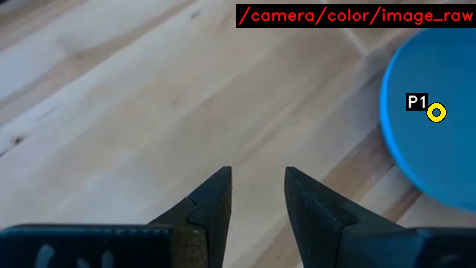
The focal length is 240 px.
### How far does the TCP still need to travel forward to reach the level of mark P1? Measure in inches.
6.6

